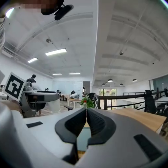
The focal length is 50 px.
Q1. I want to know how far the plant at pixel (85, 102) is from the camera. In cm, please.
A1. 64.3

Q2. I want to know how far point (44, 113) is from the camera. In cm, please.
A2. 176.9

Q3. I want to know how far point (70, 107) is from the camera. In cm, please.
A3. 104.7

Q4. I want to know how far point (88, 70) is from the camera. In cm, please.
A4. 578.6

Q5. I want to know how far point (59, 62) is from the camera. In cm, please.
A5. 425.4

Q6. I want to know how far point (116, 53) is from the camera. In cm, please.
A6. 265.4

